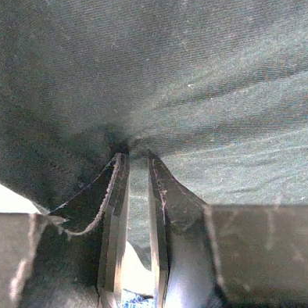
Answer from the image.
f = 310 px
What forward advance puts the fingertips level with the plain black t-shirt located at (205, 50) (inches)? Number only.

0.4

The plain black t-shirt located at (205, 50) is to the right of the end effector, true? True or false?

true

